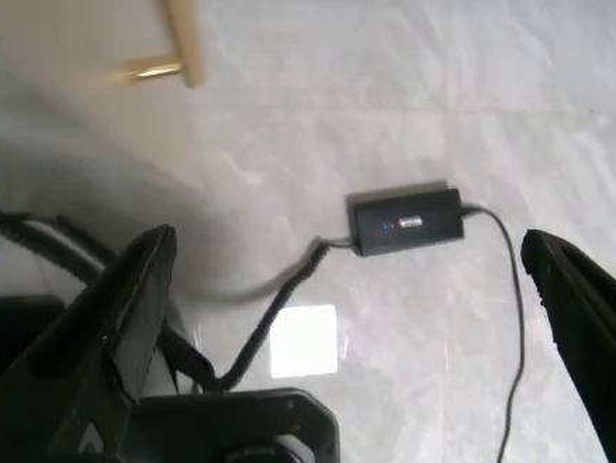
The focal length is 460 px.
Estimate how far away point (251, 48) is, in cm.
78.6
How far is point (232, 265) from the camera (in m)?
0.824
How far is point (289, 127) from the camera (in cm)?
81.4
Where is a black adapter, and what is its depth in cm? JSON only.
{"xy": [412, 220], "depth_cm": 82.0}
